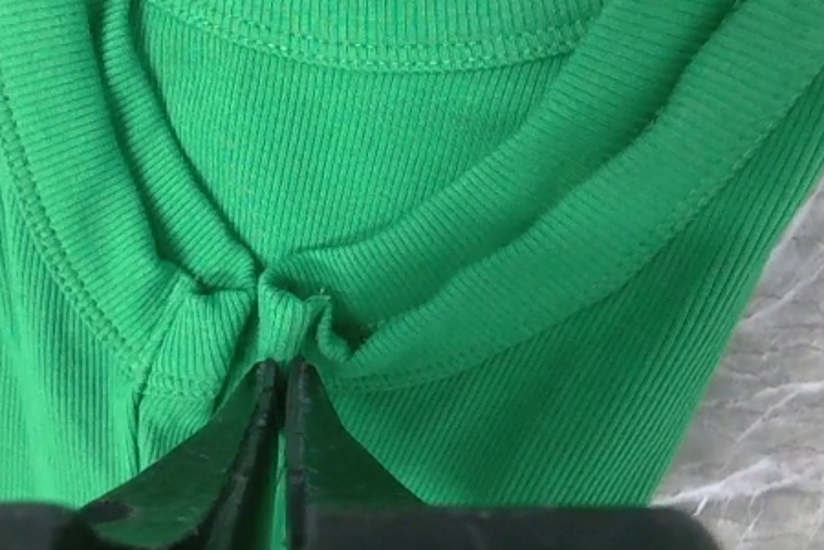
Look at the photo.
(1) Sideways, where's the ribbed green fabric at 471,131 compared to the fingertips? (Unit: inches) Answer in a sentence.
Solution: The left/right displacement of the ribbed green fabric at 471,131 relative to the tool tip is 1.4 in right.
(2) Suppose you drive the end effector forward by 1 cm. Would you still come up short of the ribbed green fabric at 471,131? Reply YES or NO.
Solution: YES
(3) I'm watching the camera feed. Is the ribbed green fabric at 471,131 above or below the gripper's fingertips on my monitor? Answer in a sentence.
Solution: The ribbed green fabric at 471,131 appears above the gripper's fingertips in the 2D image.
